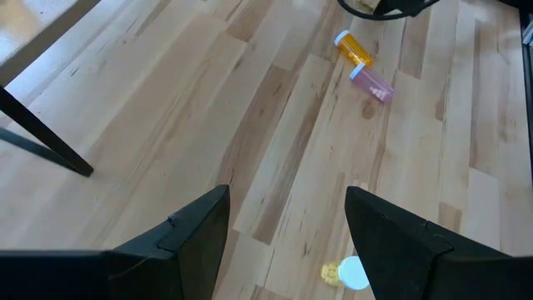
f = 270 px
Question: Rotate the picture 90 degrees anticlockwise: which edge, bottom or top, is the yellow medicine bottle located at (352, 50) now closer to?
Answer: Top.

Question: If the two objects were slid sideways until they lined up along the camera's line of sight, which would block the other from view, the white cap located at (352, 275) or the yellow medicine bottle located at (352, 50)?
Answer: The white cap.

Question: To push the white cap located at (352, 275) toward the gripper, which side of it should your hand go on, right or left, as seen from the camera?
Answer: Right.

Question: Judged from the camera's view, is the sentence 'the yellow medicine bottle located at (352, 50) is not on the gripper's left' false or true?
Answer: True.

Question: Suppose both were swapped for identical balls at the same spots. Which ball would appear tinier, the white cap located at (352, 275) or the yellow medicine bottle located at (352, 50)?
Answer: The yellow medicine bottle.

